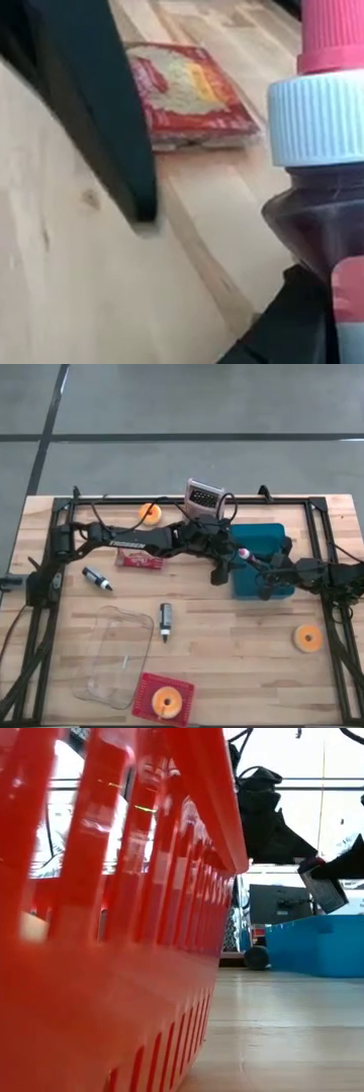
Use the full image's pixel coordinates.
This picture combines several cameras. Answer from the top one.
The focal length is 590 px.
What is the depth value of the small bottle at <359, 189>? The small bottle at <359, 189> lies at roughly 8.6 centimeters from the camera.
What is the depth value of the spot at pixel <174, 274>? The spot at pixel <174, 274> lies at roughly 30.0 centimeters from the camera.
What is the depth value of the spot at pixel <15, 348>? The spot at pixel <15, 348> lies at roughly 26.1 centimeters from the camera.
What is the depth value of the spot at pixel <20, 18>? The spot at pixel <20, 18> lies at roughly 10.3 centimeters from the camera.
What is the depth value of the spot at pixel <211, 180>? The spot at pixel <211, 180> lies at roughly 37.3 centimeters from the camera.
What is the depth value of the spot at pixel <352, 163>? The spot at pixel <352, 163> lies at roughly 8.6 centimeters from the camera.
